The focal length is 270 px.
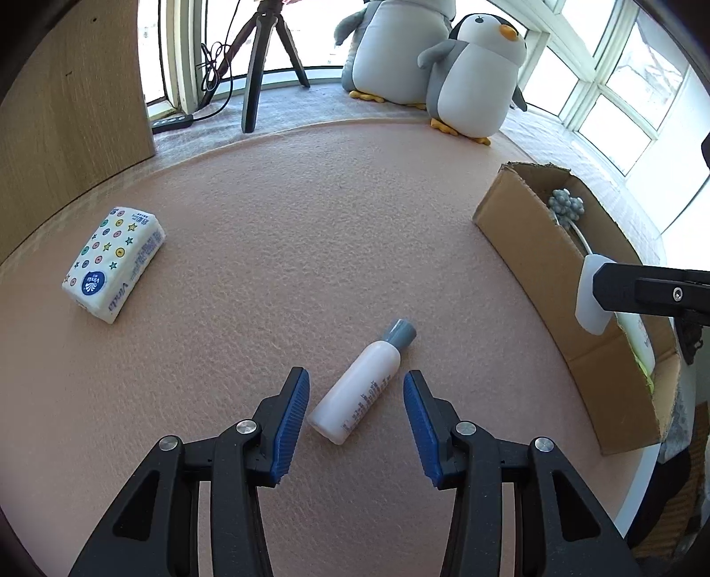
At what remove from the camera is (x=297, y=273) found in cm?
16.6

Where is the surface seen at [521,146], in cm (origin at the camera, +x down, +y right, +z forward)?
(-30.7, 32.3, 39.8)

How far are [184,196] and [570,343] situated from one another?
33.2 centimetres

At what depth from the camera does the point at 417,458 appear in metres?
0.12

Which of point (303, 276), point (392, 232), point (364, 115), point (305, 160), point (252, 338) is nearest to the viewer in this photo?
point (252, 338)

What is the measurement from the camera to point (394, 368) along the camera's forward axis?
5.26 inches

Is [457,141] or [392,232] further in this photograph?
[457,141]

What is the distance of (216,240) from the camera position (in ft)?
0.55

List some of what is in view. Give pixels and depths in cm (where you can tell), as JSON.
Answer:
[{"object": "pink felt mat", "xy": [310, 231], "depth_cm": 18.4}, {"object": "light wooden panel", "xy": [66, 89]}, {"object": "open brown cardboard box", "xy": [527, 253], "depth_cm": 17.7}, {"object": "grey cap", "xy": [401, 334], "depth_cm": 14.5}, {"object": "black tripod", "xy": [261, 67]}]

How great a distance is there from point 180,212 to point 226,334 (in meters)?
0.12

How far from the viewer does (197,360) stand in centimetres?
12.9

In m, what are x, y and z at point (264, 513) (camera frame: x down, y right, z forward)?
(0.103, -0.045, 0.098)

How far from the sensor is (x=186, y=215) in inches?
6.89

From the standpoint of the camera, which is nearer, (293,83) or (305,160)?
(305,160)

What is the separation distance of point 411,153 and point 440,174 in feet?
0.14

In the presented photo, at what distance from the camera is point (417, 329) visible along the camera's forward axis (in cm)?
16.1

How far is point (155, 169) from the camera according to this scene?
7.92 inches

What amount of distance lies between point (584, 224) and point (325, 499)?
0.37m
